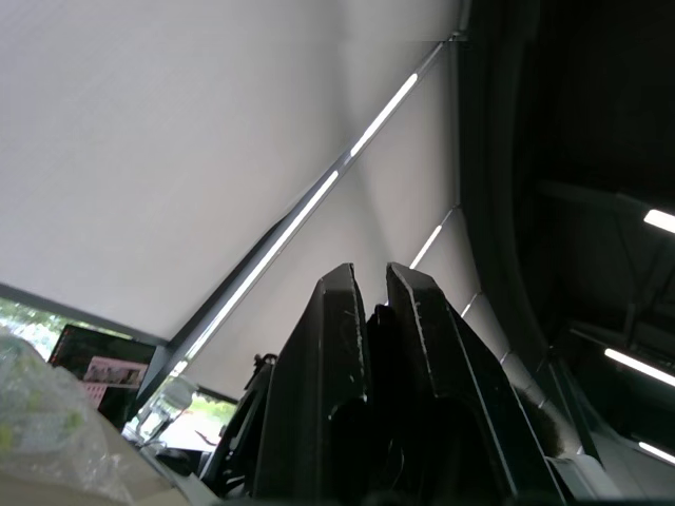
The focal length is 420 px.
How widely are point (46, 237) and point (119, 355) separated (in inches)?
12.05

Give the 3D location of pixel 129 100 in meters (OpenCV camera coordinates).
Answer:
(-0.362, -0.262, 0.720)

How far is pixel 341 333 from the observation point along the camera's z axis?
66 mm

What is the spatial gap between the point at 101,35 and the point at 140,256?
0.428 m

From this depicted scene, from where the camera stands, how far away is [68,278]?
2.614ft

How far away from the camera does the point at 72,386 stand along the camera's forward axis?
1.659 ft

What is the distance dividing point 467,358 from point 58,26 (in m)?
0.762

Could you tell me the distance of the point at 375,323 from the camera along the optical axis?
80 mm

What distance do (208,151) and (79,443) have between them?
0.593 metres

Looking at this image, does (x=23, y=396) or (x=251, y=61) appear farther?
(x=251, y=61)

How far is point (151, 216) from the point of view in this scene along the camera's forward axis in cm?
85.6

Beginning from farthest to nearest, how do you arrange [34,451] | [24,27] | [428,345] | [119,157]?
[119,157], [24,27], [34,451], [428,345]

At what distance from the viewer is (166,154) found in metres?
0.818

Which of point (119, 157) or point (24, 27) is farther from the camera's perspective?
point (119, 157)

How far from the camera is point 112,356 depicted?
884 mm

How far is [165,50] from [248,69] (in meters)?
0.178

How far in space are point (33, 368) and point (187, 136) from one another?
51.7 centimetres

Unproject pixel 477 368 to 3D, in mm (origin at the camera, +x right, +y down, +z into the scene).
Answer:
(22, 19, 65)

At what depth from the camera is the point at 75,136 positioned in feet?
2.245

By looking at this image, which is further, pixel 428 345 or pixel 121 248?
pixel 121 248

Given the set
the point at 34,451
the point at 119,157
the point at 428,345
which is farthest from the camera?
the point at 119,157

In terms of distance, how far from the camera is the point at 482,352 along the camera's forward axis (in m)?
0.069

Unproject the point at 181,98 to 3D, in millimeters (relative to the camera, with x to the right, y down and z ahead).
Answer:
(-295, -290, 788)
